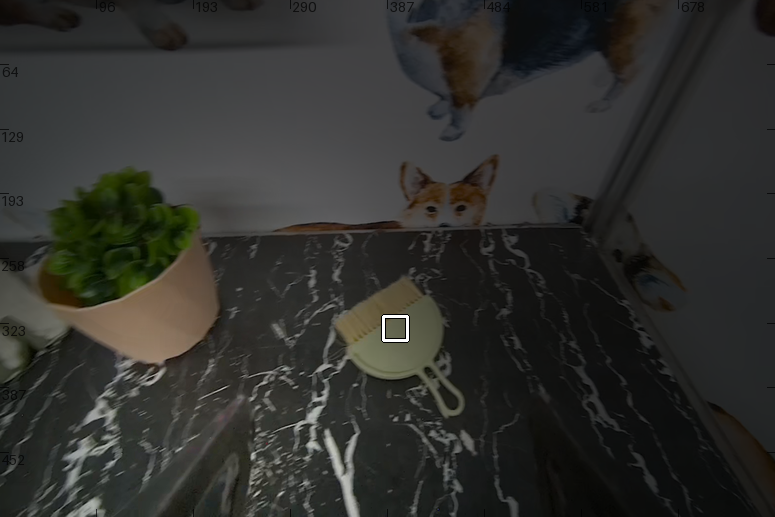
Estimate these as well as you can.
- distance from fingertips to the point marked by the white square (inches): 11.9
